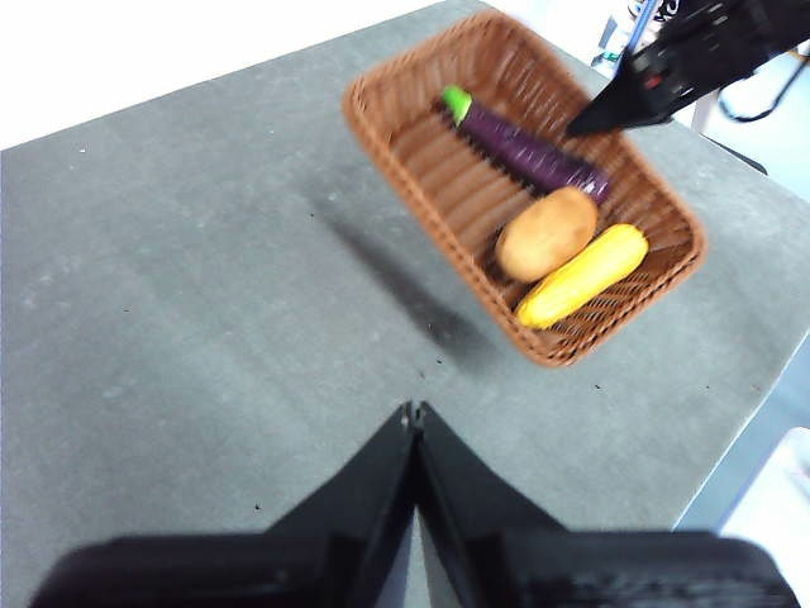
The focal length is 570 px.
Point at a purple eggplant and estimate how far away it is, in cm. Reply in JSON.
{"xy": [527, 157], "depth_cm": 54.4}
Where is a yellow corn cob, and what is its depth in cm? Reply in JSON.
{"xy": [614, 253], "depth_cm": 49.7}
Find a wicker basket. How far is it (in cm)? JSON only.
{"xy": [460, 196], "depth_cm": 56.9}
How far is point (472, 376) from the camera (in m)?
0.577
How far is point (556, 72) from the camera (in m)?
0.527
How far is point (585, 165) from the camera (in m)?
0.524
